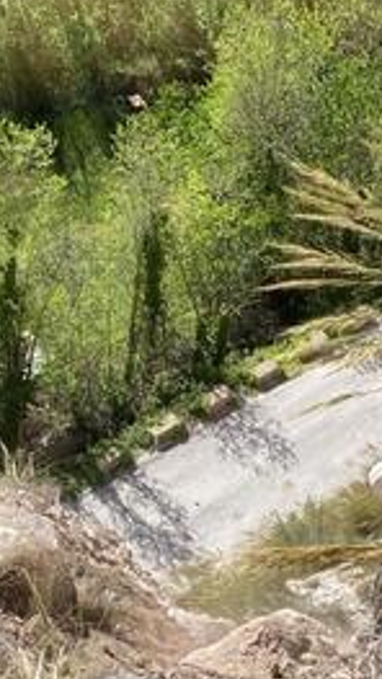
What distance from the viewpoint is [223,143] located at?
34.8ft

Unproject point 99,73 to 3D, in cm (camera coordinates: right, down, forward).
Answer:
(-64, -184, 1280)

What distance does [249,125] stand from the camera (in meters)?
10.4

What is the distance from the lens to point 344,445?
30.1 ft

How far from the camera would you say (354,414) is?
9323 mm

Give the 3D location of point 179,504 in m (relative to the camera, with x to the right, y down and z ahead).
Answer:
(-0.06, 0.82, 9.06)

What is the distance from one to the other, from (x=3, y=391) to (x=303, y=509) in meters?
1.67

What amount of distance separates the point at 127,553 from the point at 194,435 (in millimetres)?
1201

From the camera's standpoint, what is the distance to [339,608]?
7.99m

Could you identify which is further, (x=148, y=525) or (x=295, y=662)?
(x=148, y=525)

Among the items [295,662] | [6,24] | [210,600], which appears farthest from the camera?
[6,24]

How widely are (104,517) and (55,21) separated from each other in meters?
4.84

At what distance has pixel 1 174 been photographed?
10.1 metres

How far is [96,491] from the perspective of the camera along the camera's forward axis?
9187mm

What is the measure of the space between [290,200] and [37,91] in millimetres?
3290

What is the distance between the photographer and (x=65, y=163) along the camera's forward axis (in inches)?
480

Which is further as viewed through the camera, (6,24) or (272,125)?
(6,24)

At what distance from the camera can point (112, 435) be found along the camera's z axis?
9583mm

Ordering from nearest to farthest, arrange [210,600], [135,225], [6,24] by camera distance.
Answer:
1. [210,600]
2. [135,225]
3. [6,24]

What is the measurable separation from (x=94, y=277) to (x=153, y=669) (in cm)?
342

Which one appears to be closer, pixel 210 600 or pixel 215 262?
pixel 210 600

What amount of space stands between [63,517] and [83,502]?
85 cm

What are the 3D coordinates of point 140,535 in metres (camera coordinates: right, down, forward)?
(-0.24, 0.95, 8.82)
